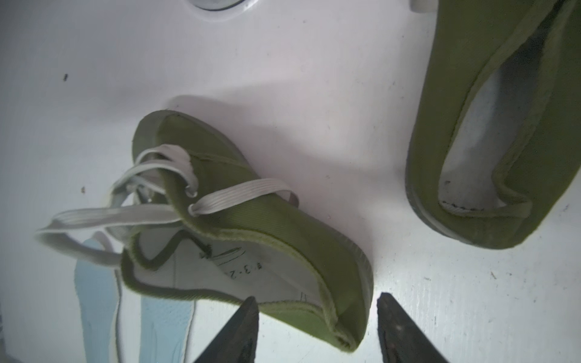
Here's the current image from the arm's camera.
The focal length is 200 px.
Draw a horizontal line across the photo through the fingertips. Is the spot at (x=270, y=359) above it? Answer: No.
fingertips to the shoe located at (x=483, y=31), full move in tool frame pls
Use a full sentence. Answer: Using the gripper's own axes, the move from the fingertips to the shoe located at (x=483, y=31) is 8.4cm right, 10.7cm up and 5.9cm forward.
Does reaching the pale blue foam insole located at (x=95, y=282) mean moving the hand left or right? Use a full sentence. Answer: The lateral correction needed for the pale blue foam insole located at (x=95, y=282) is to the left.
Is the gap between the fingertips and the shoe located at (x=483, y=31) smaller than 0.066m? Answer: No.
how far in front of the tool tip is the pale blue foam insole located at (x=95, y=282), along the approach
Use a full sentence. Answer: Depth-wise, along the approach, the pale blue foam insole located at (x=95, y=282) lies in front of the fingers by 13.8cm.
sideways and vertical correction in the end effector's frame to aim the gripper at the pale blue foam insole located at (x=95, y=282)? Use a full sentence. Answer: The sideways and vertical offset from the gripper's axis to the pale blue foam insole located at (x=95, y=282) is 29.7cm left and 15.6cm down.
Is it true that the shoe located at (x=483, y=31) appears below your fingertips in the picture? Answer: No.
